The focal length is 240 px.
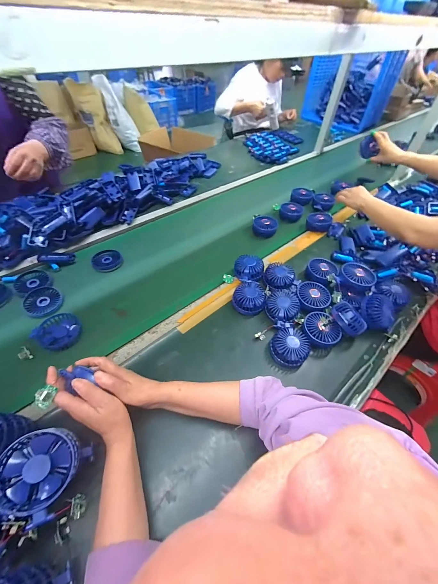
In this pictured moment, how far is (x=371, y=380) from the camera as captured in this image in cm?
55.1

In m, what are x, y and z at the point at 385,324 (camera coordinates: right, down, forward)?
(0.410, 0.079, 0.595)

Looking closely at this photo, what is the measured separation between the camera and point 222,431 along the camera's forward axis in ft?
1.514

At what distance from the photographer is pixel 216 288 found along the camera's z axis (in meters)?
0.684

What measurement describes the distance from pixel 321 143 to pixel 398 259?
2.826ft

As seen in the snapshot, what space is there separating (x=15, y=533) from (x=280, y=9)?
78.9cm

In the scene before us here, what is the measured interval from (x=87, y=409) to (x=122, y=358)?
185 millimetres

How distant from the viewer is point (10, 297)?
638 millimetres

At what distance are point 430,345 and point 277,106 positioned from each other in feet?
5.160

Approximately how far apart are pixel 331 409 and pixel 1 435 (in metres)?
0.451

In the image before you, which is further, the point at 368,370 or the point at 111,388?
the point at 368,370

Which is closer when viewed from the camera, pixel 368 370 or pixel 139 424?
pixel 139 424

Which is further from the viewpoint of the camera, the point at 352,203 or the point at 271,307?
the point at 352,203

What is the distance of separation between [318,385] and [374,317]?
0.752 ft

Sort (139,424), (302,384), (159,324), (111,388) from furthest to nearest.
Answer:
(159,324) → (302,384) → (139,424) → (111,388)

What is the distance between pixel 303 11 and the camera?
14.44 inches

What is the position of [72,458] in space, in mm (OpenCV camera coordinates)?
(-216, 246, 358)

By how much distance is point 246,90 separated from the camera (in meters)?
1.439

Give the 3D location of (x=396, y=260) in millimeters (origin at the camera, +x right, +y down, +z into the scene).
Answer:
(551, -99, 752)

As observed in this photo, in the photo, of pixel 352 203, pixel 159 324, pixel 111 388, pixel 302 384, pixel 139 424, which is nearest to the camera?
pixel 111 388

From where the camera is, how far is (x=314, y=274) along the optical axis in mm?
689

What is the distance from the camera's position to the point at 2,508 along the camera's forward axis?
0.983 feet

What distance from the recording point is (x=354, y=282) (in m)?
0.617
